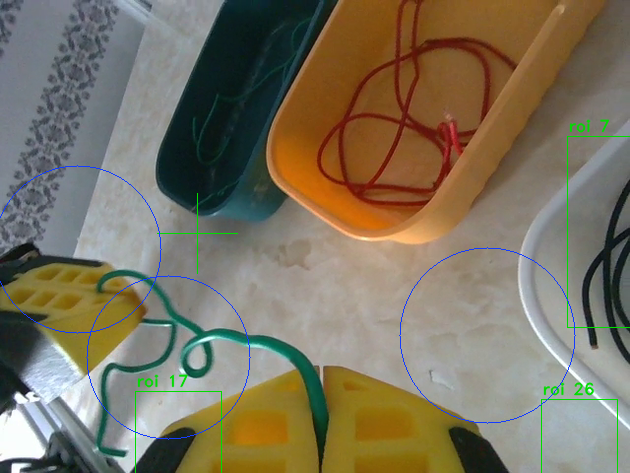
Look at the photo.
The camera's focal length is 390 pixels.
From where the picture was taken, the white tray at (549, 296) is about 18 cm away.
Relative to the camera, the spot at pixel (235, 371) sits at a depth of 36 cm.
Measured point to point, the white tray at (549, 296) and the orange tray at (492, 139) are 9 cm apart.
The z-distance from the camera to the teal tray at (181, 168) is 42 cm.
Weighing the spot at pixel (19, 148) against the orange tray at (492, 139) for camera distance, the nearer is the orange tray at (492, 139).
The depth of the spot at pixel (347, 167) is 33 cm.
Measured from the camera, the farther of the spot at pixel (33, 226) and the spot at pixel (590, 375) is the spot at pixel (33, 226).
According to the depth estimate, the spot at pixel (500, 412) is 22 cm from the camera.
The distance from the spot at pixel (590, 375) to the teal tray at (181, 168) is 40 cm.
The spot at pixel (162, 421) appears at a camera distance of 41 cm.
